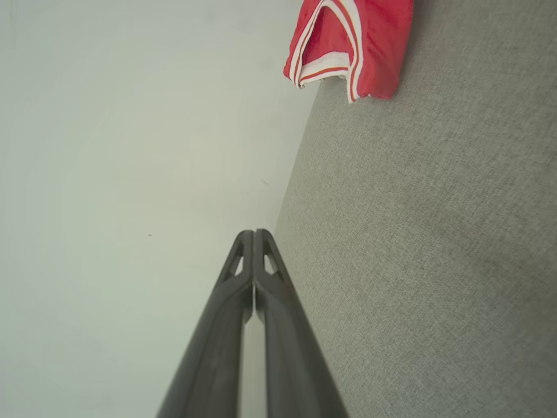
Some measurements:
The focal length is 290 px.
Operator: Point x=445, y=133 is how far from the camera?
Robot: 7.3 in
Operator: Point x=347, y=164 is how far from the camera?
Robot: 11.6 in
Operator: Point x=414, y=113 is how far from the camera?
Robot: 8.6 in
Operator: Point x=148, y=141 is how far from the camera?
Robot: 23.1 in
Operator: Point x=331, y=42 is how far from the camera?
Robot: 11.0 in
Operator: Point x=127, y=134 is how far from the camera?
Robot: 22.7 in
